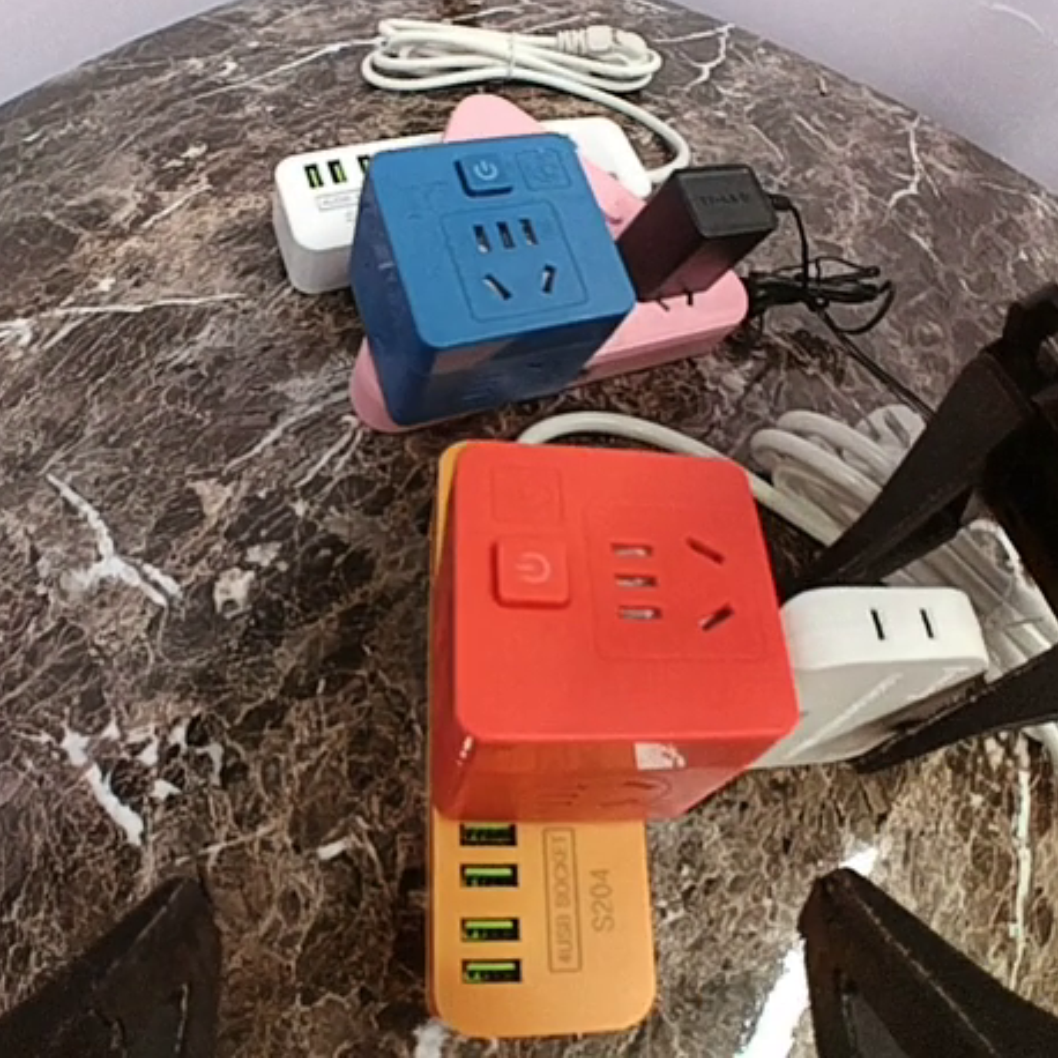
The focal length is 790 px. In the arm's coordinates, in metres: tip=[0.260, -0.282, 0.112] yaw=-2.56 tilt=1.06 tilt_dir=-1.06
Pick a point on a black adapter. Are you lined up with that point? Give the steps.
Black adapter: at (710, 213)
Going straight down, the gripper lands at: (478, 961)
Gap right in the image ≈ 0.065 m
Gap up in the image ≈ 0.198 m
Image right, in the arm's axes = (cos(yaw), sin(yaw)) = (cos(-2.56), sin(-2.56)) = (-0.836, -0.549)
Image up, in the arm's axes = (-sin(yaw), cos(yaw)) = (0.549, -0.836)
Move = gap right × image right + gap up × image up = 0.065 × (-0.836, -0.549) + 0.198 × (0.549, -0.836) = (0.054, -0.201) m
Goal = tip + move = (0.260, -0.282) + (0.054, -0.201) = (0.314, -0.483) m
Length of the move = √(0.054² + (-0.201)²) = 0.208 m
Lined up (within 0.02 m)? 0.208 ≥ 0.02, so no
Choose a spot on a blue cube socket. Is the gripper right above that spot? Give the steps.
Blue cube socket: at (493, 285)
Going straight down, the gripper lands at: (478, 961)
Gap right in the image ≈ -0.003 m
Gap up in the image ≈ 0.145 m
Image right, in the arm's axes = (cos(yaw), sin(yaw)) = (cos(-2.56), sin(-2.56)) = (-0.836, -0.549)
Image up, in the arm's axes = (-sin(yaw), cos(yaw)) = (0.549, -0.836)
Move = gap right × image right + gap up × image up = -0.003 × (-0.836, -0.549) + 0.145 × (0.549, -0.836) = (0.082, -0.120) m
Goal = tip + move = (0.260, -0.282) + (0.082, -0.120) = (0.342, -0.402) m
Length of the move = √(0.082² + (-0.120)²) = 0.145 m
Lined up (within 0.02 m)? 0.145 ≥ 0.02, so no
